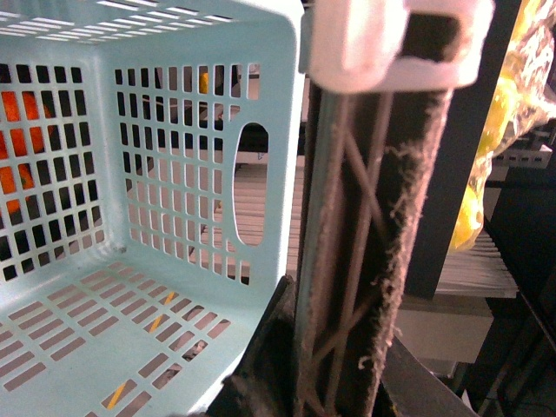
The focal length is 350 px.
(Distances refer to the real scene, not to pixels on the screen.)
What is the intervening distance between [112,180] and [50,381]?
19.3cm

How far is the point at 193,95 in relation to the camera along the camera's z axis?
28.9 cm

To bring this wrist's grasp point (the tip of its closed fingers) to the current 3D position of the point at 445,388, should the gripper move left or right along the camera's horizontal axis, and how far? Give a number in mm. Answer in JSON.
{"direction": "right", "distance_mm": 22}

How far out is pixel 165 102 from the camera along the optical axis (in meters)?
0.302

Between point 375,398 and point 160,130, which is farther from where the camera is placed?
point 160,130

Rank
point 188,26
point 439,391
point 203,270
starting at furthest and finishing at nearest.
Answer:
1. point 203,270
2. point 188,26
3. point 439,391

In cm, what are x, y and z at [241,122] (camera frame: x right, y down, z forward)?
(-2.8, -7.2, 27.8)

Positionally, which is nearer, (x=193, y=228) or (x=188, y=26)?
(x=188, y=26)

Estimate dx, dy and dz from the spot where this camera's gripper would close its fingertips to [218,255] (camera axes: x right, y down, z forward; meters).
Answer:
(-0.066, 0.020, 0.235)

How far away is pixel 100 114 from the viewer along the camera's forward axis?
334 mm

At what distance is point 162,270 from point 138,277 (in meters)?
0.024

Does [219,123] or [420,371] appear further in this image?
[219,123]

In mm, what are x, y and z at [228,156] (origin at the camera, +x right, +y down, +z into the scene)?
(-40, -46, 287)

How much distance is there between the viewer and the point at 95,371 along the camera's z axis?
26.5cm

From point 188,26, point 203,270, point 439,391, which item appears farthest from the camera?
point 203,270

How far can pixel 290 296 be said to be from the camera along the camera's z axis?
8.8cm

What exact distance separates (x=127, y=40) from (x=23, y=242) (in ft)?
0.652

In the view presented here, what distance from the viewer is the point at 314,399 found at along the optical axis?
0.065 metres

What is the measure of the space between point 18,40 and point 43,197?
127 mm

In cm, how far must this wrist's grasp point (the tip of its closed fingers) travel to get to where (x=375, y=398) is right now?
3.9

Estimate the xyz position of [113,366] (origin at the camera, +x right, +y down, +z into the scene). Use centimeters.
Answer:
(-12.9, 12.0, 27.0)

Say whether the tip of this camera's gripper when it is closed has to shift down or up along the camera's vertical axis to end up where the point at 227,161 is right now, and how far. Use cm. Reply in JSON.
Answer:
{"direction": "up", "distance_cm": 6.4}

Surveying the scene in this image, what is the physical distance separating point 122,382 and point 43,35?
0.892 feet

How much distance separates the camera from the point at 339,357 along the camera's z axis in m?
0.063

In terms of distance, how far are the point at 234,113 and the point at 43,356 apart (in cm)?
24.5

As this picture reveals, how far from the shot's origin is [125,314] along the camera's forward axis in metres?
0.314

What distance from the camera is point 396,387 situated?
6.3 centimetres
